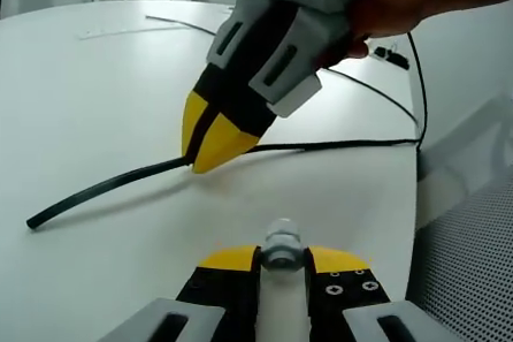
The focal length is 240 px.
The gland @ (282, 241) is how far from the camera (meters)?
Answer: 0.115 m or so.
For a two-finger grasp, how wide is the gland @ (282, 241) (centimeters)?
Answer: Looks like 2.0 cm.
